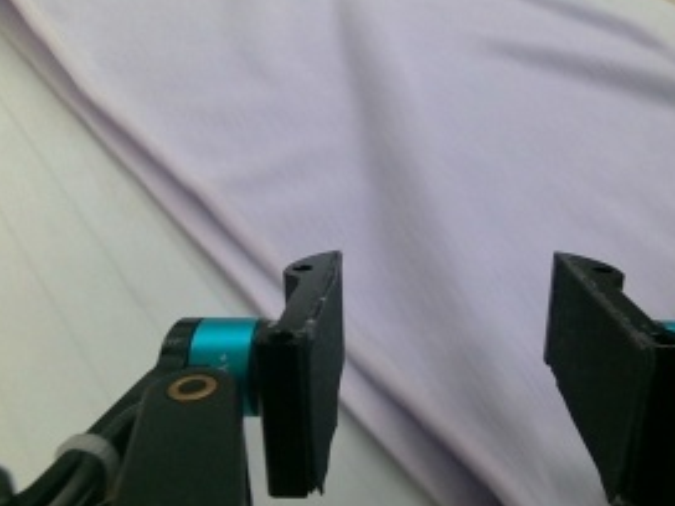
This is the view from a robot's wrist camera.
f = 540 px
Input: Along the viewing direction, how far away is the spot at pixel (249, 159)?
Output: Approximately 9in.
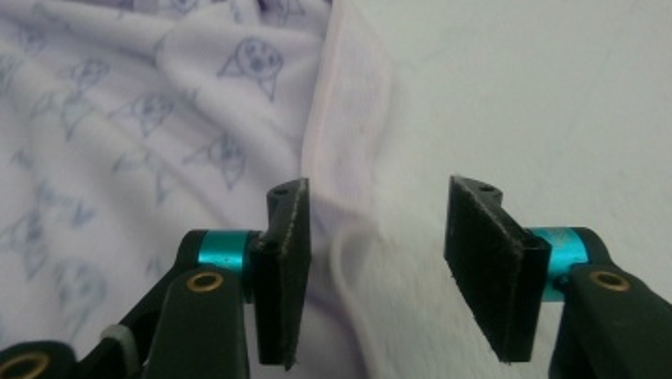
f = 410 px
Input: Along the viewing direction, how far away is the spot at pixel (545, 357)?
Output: Approximately 5in.
